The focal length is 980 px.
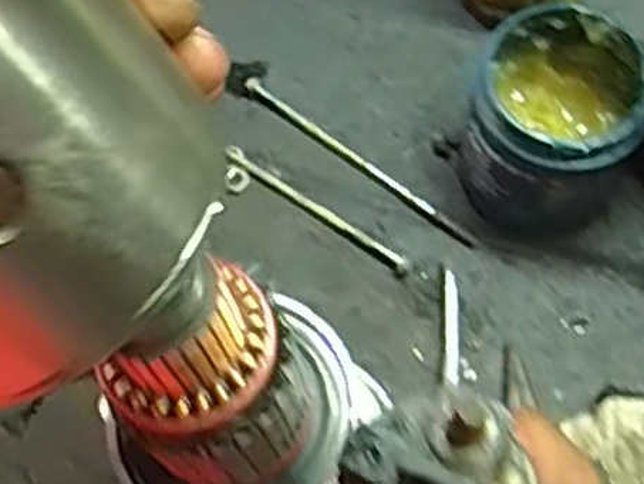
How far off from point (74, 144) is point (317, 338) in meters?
0.195

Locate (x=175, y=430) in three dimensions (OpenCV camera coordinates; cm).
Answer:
(-3.6, 4.7, 24.7)

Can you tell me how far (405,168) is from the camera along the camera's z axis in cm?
58.7

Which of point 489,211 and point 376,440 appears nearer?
point 376,440

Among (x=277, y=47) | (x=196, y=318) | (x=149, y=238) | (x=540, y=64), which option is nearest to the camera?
(x=149, y=238)

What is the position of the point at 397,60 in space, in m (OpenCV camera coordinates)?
(0.048, -0.115, 0.613)

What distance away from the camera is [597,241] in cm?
56.2

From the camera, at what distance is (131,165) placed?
0.162 metres

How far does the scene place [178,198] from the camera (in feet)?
0.566

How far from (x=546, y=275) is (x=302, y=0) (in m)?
0.235

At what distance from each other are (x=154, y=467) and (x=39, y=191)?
0.640ft

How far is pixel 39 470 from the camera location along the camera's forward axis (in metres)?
0.529

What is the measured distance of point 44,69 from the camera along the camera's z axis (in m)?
0.147

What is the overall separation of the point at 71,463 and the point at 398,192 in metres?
0.236

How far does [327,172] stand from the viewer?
58.5 centimetres

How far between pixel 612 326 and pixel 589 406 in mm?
50

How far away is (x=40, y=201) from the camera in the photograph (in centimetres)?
15.2

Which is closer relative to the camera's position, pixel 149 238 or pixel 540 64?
pixel 149 238

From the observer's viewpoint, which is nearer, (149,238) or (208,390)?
(149,238)

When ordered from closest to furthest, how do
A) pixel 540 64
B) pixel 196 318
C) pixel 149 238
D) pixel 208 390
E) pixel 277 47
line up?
pixel 149 238
pixel 196 318
pixel 208 390
pixel 540 64
pixel 277 47

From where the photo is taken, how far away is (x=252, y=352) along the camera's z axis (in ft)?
0.824

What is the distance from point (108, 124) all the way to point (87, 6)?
0.020 meters

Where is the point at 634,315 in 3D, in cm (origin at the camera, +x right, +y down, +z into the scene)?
(17.7, 4.1, 55.0)
